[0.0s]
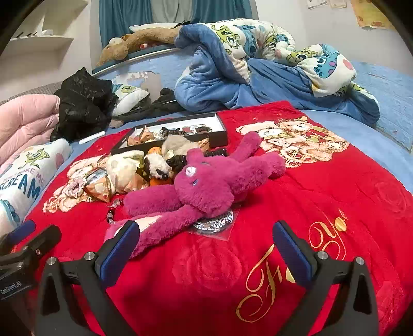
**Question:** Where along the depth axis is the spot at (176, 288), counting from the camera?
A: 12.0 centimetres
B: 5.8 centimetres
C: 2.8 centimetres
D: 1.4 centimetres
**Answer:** A

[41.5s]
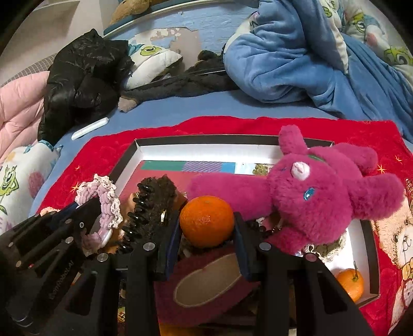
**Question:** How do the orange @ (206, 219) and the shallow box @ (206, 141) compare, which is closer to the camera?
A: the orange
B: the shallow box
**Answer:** A

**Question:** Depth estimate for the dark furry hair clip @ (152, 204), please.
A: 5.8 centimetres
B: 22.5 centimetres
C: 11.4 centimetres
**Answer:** C

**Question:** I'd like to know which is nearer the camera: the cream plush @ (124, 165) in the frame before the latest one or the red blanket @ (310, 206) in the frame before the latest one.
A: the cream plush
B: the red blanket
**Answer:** B

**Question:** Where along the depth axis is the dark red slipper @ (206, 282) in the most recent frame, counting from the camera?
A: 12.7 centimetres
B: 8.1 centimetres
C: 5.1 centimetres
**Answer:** B

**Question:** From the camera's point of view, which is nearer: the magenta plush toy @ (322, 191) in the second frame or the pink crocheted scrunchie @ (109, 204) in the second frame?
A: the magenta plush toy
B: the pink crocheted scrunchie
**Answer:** A

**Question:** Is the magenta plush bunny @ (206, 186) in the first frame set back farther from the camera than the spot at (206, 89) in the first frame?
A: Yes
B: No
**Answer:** B

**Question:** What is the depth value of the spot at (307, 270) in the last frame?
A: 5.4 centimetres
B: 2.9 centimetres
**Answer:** A

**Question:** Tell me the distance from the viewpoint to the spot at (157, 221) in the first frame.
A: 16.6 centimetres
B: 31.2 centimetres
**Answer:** A

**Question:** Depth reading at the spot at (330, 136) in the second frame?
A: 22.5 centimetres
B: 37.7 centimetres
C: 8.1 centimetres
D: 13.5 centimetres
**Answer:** A

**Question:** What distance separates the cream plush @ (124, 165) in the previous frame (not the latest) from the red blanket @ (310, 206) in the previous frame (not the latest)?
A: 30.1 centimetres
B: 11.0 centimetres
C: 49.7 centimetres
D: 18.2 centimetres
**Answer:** A

